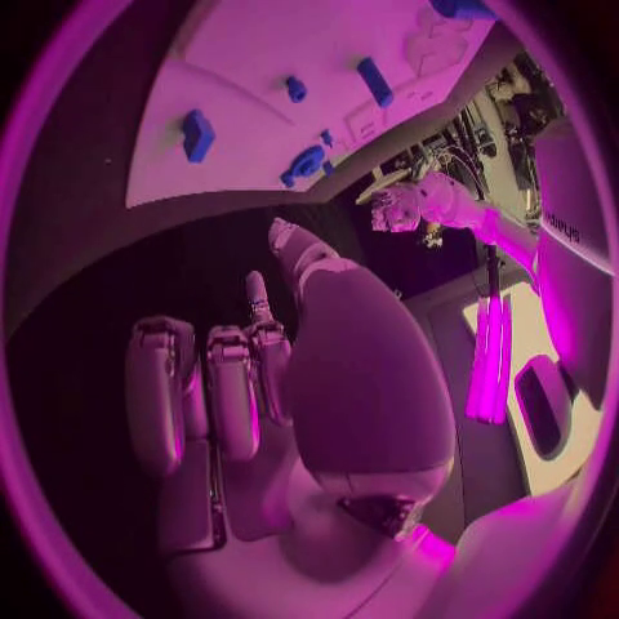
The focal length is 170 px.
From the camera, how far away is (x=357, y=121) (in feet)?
0.62

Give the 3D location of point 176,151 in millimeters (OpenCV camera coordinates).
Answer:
(-100, -97, 89)

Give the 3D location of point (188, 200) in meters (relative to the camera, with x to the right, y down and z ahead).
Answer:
(-0.133, -0.099, 0.156)

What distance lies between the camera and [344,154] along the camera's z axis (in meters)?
0.31

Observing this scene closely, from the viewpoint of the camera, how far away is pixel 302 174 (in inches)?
9.98

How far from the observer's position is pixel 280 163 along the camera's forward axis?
216 millimetres

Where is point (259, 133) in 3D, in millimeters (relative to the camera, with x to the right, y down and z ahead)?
(-45, -137, 132)

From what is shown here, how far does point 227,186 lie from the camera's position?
184mm

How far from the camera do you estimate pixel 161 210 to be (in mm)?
133

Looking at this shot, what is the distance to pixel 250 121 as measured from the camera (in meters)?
0.11

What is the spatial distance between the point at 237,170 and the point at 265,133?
0.05 metres

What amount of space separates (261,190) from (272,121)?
145 mm

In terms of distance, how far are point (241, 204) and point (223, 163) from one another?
0.452 ft

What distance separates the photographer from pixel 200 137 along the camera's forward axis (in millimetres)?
77

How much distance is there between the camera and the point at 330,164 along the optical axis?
30.3 cm
